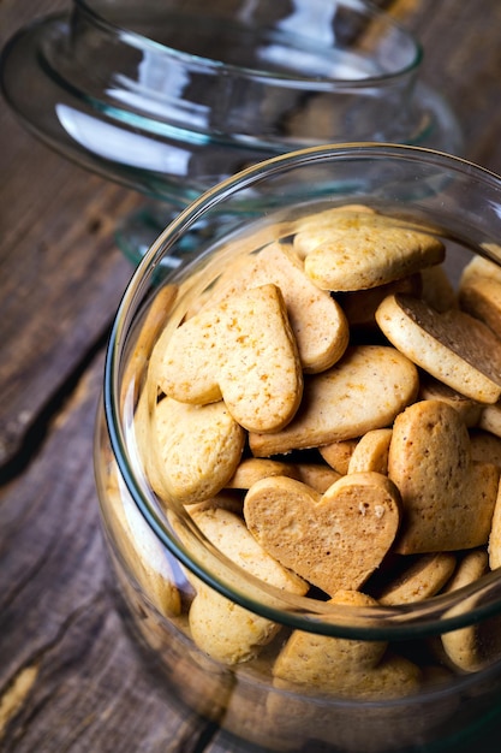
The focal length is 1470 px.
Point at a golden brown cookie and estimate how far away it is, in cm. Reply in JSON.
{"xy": [346, 401], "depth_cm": 40.5}
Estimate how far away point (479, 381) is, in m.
0.402
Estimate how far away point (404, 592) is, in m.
0.385
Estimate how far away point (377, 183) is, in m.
0.465
